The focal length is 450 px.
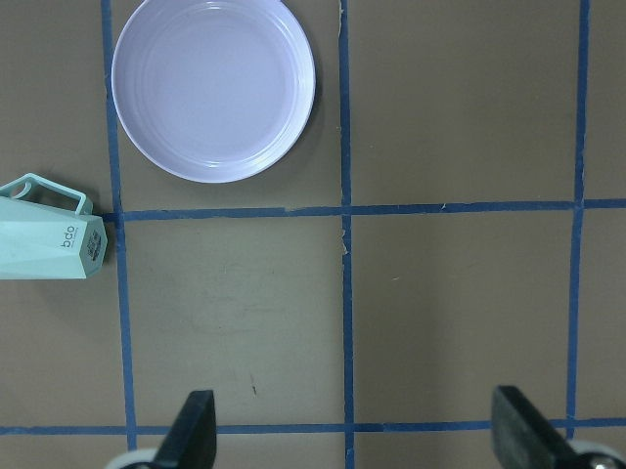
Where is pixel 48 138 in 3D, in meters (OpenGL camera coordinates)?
(-0.282, 0.104, -0.478)

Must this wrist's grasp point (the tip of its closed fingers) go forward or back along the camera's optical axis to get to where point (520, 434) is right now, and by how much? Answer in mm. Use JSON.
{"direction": "back", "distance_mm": 35}

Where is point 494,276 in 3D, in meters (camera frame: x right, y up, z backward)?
(0.189, -0.042, -0.480)

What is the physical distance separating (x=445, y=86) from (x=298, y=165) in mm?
170

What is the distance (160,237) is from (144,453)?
245mm

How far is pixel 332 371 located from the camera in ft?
1.620

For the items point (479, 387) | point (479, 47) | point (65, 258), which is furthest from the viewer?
point (479, 387)

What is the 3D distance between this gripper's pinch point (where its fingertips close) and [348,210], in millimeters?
329

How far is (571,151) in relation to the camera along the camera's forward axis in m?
0.466

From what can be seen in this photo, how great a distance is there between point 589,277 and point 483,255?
0.114 meters

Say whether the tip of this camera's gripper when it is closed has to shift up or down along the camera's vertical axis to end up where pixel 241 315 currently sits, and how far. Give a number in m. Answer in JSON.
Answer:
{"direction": "down", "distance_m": 0.028}

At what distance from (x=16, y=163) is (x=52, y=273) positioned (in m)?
0.141

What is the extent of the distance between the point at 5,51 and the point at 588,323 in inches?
26.69

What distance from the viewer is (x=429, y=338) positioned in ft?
1.599

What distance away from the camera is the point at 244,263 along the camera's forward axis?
485 mm

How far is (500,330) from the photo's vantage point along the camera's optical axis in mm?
485

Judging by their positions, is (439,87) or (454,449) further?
(454,449)

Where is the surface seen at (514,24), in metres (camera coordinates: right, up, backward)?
(0.200, 0.213, -0.455)

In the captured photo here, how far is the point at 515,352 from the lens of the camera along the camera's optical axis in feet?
1.597

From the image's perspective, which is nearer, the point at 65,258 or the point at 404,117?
the point at 65,258

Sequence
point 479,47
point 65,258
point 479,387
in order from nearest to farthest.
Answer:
point 65,258 → point 479,47 → point 479,387

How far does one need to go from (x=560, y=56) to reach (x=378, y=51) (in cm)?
18.5

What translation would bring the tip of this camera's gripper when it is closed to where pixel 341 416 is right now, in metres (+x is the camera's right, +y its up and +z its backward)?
(0.016, -0.141, -0.338)

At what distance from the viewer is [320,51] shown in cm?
46.2

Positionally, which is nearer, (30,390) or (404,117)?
(404,117)

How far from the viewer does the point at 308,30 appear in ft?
1.512

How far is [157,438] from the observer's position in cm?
50.6
